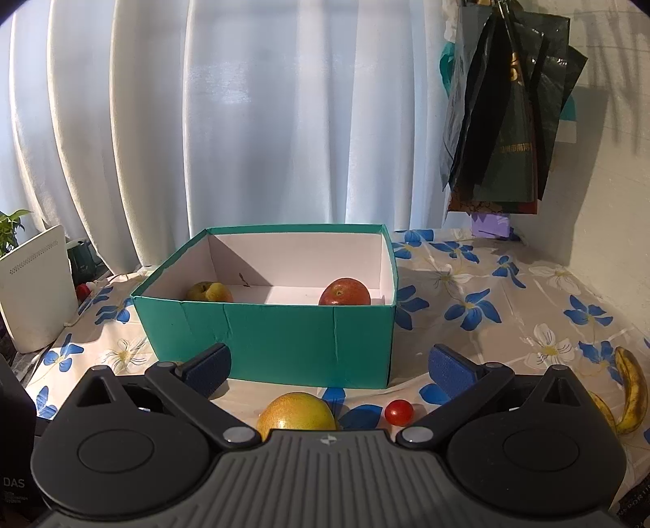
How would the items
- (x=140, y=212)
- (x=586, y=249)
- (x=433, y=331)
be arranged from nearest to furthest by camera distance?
(x=433, y=331) → (x=586, y=249) → (x=140, y=212)

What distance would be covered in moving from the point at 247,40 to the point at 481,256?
623 mm

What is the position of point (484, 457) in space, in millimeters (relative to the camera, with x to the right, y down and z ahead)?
(30, 35, 45)

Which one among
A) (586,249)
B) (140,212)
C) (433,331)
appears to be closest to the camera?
(433,331)

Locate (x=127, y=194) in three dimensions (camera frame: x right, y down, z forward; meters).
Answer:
(-0.396, -0.155, 0.488)

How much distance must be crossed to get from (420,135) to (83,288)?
30.79 inches

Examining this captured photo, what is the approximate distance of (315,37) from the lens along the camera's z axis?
45.1 cm

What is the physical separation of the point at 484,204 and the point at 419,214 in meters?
0.214

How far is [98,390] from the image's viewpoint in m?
0.065

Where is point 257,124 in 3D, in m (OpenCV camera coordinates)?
(-0.137, -0.287, 0.524)

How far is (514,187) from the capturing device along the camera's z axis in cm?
36.9

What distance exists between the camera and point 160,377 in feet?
0.247

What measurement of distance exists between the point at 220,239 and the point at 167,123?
0.913 ft

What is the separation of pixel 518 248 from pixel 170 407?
699 mm

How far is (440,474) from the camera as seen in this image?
0.043 metres

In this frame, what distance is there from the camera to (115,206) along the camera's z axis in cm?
52.9

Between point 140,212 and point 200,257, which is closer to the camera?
point 200,257

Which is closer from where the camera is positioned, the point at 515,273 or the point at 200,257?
the point at 200,257

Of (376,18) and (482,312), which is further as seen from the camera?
(376,18)

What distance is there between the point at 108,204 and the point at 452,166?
2.215 feet

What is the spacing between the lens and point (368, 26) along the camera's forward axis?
0.444 m

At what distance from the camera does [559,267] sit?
48.2cm

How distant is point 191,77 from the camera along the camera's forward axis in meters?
0.428
